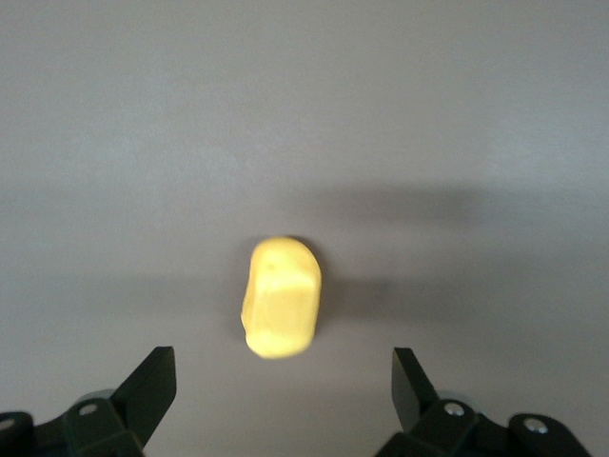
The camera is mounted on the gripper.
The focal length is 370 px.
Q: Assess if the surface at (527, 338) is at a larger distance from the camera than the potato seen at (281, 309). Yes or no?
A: Yes.
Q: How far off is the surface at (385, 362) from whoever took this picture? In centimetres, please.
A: Approximately 31.1 cm.
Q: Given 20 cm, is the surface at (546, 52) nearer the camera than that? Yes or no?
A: No.
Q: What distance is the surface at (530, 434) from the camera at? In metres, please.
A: I'd say 0.092 m.
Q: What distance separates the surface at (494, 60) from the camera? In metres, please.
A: It's roughly 0.276 m from the lens.
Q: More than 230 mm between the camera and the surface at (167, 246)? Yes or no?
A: Yes.
